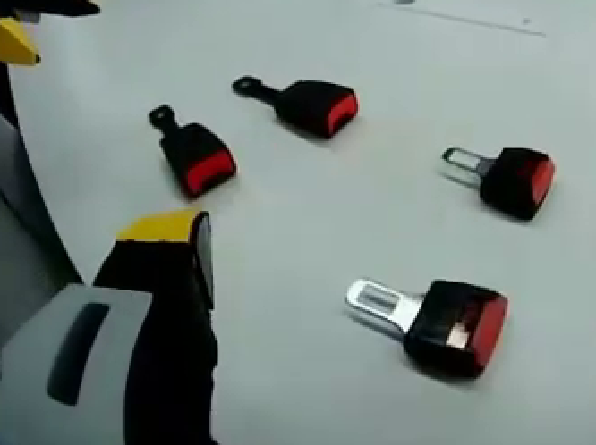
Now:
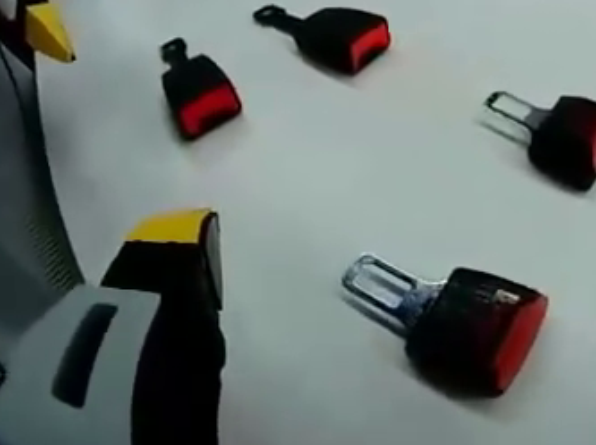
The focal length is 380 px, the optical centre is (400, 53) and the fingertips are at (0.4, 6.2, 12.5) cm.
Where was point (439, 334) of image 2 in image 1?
[424, 334]
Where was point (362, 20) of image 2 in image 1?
[333, 91]
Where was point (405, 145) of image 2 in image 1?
[379, 194]
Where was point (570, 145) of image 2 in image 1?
[513, 186]
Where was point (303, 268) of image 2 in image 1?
[310, 295]
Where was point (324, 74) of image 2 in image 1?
[304, 138]
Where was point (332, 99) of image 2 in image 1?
[313, 160]
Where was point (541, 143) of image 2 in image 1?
[489, 186]
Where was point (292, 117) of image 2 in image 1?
[281, 176]
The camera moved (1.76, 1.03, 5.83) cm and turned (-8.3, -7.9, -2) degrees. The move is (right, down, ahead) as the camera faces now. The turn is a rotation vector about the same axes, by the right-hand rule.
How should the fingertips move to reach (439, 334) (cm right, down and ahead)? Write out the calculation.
In image 1: (424, 334)
Lens distortion: too large to triangulate
Depth by eye ≈ 11.9 cm
Right of the camera ≈ 1.5 cm
Down from the camera ≈ 11.1 cm
Offset = (right, down, depth) - fingertips = (1.5, 11.1, 11.9) - (0.4, 6.2, 12.5) = (1.1, 4.9, -0.6) cm
If I closed now, would that point be between the fingertips? no
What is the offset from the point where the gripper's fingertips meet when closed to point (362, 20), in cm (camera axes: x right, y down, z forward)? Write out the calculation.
In image 1: (333, 91)
Lens distortion: small
With the camera's turn undone = (333, 91) rotated by (8.3, 7.9, 2) degrees = (386, 34)
Disparity in x = 386 - 362 = 24 px
Pixels from centre = 386 - 400 = -14 px
Depth = (focal length × move right - pixels from centre × move ahead) / disparity = (380 × 1.76 - (-14) × 5.83) / 24 = (668.8 - (-81.62)) / 24 = 750.42 / 24 = 31.3 cm
Right of the camera = (x - centre x) × depth / focal length = (362 - 400) × 31.3 / 380 = -3.1 cm
Down from the camera = (y - centre y) × depth / focal length = (20 - 53) × 31.3 / 380 = -2.7 cm
Offset = (right, down, depth) - fingertips = (-3.1, -2.7, 31.3) - (0.4, 6.2, 12.5) = (-3.5, -8.9, 18.8) cm
If I closed now, would that point be between the fingertips? no
